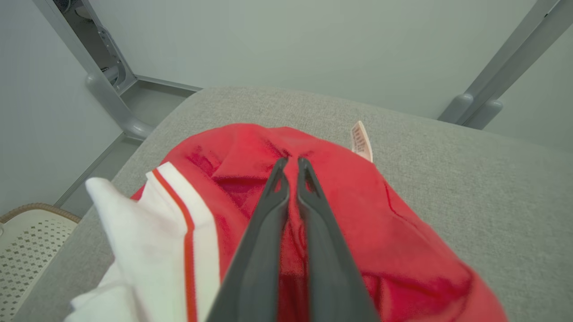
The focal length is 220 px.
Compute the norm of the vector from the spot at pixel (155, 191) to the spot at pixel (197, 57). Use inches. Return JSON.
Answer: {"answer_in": 22.7}
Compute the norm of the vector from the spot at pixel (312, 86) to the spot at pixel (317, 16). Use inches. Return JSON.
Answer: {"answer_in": 6.6}
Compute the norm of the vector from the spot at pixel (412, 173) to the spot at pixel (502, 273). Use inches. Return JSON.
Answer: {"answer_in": 3.7}
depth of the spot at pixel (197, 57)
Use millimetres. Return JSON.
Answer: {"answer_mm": 600}
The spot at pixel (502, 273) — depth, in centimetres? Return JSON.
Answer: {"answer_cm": 14.9}
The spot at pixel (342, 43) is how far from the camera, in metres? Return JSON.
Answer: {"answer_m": 0.466}
